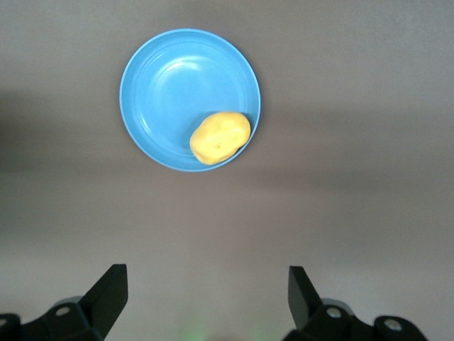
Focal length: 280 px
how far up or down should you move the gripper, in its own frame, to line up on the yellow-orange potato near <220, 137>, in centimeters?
up 8
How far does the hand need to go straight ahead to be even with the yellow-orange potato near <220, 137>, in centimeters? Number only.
23
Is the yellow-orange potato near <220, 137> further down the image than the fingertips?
No
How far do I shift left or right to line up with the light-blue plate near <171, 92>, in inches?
left 3
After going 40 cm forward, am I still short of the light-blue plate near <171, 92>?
No
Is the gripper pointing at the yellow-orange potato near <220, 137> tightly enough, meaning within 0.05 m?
No
